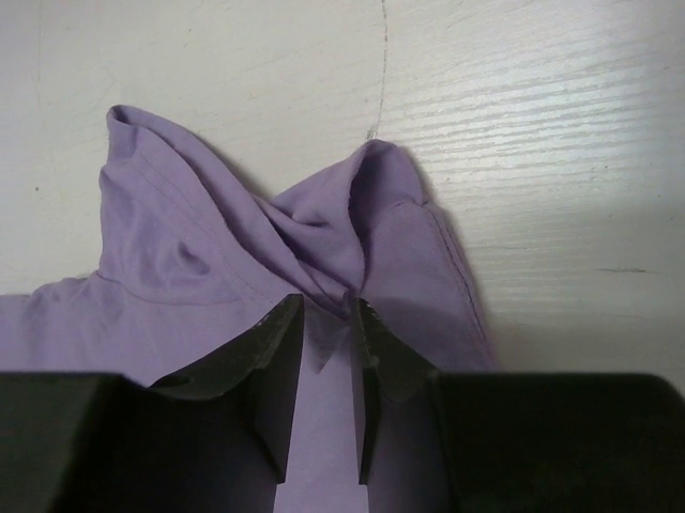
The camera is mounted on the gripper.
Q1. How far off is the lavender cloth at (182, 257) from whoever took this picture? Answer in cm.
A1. 20.8

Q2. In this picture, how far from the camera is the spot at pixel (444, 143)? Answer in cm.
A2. 14.6

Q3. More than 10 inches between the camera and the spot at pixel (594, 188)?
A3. no

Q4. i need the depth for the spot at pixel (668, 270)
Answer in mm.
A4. 118

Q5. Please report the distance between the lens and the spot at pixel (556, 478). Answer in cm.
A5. 3.0

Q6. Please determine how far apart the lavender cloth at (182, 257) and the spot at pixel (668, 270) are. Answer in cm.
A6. 19.5

